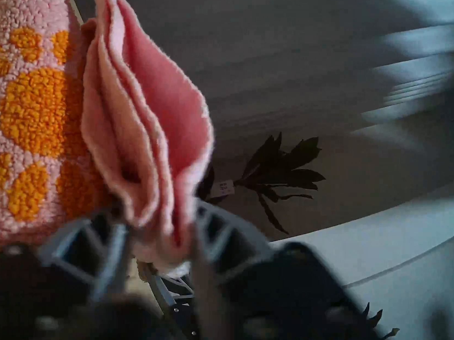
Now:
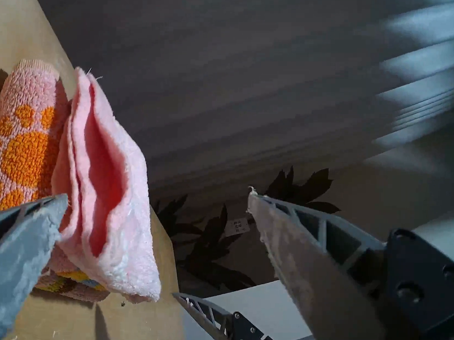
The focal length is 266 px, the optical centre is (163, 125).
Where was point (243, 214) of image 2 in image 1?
[230, 176]
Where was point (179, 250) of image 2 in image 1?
hidden
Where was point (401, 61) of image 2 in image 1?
[403, 37]
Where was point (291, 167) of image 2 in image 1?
[280, 133]
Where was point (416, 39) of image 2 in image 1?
[420, 17]
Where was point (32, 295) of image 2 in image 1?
hidden
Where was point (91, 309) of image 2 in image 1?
hidden
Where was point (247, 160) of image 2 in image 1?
[238, 124]
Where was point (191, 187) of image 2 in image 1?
hidden
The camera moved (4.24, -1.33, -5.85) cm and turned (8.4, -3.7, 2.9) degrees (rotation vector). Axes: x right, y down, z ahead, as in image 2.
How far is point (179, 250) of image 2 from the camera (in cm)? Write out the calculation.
In image 1: hidden, so can't triangulate
Depth ≈ 136.4 cm
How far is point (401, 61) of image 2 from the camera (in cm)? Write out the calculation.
In image 1: (403, 37)
Lens distortion: too large to triangulate
Depth ≈ 114.2 cm
